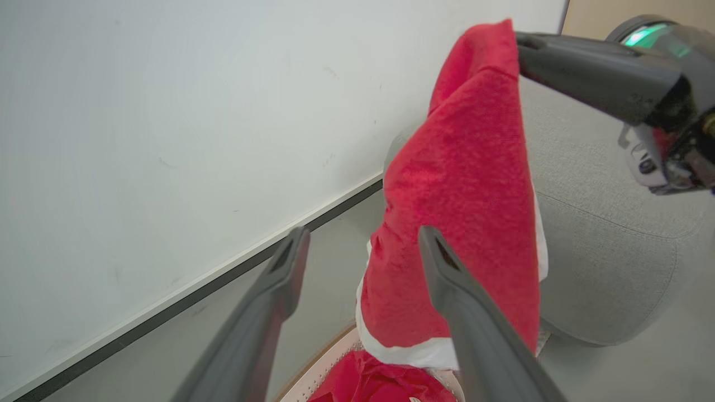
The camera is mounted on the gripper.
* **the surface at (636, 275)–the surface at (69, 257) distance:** 0.951 m
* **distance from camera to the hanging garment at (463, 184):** 0.126 m
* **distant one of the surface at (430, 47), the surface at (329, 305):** the surface at (430, 47)
